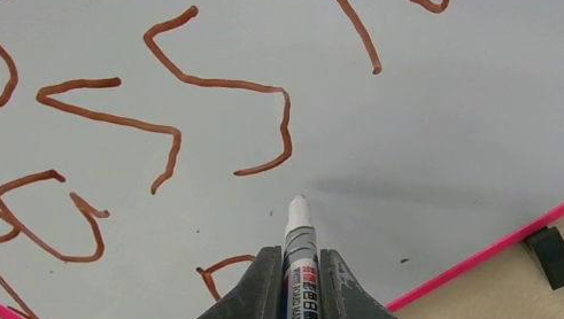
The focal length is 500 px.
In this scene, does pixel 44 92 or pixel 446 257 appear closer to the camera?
pixel 44 92

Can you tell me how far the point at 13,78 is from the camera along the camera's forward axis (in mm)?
168

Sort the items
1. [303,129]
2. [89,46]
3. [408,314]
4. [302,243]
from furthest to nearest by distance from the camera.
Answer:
[408,314], [303,129], [89,46], [302,243]

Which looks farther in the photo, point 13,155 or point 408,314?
point 408,314

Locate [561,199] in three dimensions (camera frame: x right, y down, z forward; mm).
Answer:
(124, 18, 213)

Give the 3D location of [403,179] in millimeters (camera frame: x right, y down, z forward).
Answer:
(50, 8, 201)

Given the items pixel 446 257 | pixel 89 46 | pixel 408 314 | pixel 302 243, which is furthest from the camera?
pixel 408 314

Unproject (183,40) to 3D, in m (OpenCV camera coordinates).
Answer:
(-0.031, -0.038, 0.163)

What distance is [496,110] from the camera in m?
0.18

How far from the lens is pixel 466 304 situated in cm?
25.0

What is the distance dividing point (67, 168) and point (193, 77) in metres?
0.06

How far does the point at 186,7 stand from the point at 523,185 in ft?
0.50

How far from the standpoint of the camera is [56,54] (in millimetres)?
164

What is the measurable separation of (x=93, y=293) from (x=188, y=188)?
0.08 meters

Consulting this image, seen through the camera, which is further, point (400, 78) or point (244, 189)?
point (244, 189)

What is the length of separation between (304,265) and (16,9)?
116mm

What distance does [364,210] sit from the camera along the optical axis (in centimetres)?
20.9

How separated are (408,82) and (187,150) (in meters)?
0.08

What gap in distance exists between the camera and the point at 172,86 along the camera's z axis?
0.566 feet

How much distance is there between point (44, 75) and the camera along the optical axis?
0.551 feet

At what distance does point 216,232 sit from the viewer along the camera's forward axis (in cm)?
21.2

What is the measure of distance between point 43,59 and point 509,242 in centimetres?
20.5

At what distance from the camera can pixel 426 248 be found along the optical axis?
225mm
